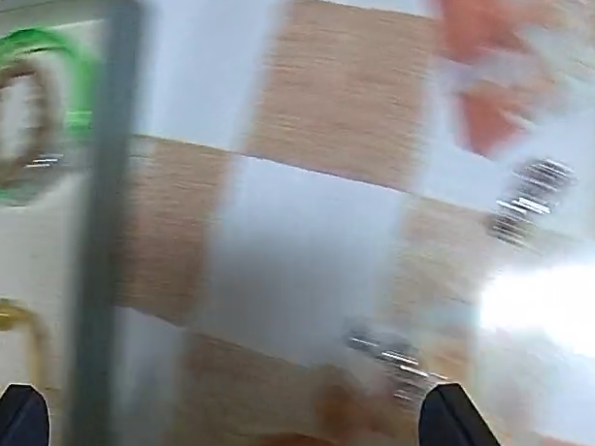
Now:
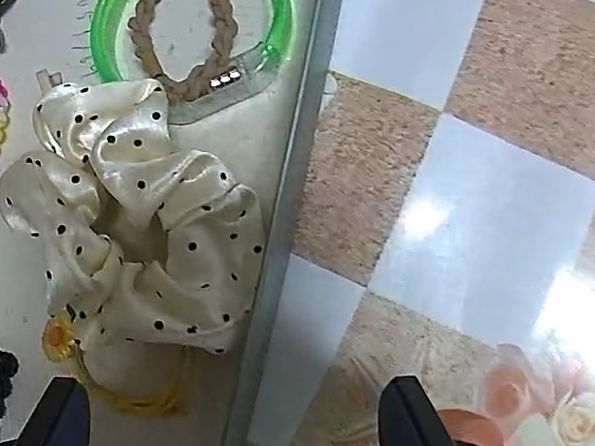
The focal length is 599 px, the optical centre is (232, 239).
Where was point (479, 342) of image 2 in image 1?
[302, 367]
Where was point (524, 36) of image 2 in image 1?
[315, 62]
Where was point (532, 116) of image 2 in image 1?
[328, 140]
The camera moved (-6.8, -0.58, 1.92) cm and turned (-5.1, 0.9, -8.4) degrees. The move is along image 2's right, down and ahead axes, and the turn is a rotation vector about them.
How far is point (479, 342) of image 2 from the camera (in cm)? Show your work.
In image 1: (302, 367)
Lens distortion: too large to triangulate
Depth ≈ 18.7 cm
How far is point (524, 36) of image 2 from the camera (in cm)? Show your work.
In image 1: (315, 62)
Lens distortion: too large to triangulate
Depth ≈ 19.0 cm
